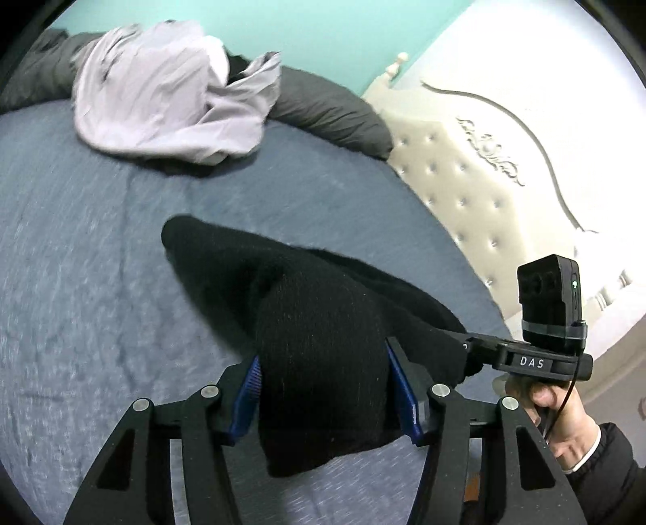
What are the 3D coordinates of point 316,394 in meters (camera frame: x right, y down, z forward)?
(-0.003, 0.046, 0.091)

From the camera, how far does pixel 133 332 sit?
0.196 meters

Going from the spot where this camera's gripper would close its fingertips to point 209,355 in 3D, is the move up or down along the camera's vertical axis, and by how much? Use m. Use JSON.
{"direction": "down", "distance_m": 0.047}

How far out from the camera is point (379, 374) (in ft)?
0.314

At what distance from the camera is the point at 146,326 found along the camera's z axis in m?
0.209

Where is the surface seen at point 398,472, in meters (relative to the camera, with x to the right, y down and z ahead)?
(0.095, 0.255, 0.242)

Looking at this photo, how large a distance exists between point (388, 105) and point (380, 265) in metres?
0.963

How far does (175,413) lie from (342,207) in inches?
23.13

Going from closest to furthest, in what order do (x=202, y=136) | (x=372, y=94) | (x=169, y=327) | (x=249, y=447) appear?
(x=249, y=447) → (x=169, y=327) → (x=202, y=136) → (x=372, y=94)

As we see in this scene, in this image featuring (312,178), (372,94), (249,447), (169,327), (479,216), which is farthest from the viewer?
(372,94)

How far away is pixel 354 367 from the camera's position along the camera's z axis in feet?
0.313

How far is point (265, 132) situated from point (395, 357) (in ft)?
2.493

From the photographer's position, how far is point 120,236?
238 millimetres

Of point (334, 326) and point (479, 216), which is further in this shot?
point (479, 216)

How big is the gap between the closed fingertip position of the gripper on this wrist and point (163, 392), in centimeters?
17.5

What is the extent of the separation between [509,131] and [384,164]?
56.5 cm

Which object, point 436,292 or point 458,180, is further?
point 458,180

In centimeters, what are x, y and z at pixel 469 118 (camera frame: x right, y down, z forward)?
(56.3, -61.8, 71.1)

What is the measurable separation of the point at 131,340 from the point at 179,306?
0.071 metres

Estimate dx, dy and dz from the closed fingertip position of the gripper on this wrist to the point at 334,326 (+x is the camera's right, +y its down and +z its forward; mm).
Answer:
(4, -14, -26)

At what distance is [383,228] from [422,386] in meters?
0.602

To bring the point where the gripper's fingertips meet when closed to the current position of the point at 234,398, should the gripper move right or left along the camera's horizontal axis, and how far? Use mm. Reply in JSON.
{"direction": "left", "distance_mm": 30}

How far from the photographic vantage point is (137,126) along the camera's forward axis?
323mm

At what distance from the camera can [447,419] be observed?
59 mm

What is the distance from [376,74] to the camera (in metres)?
0.985

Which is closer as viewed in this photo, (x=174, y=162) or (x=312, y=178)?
(x=174, y=162)

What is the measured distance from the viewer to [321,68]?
2.899 feet
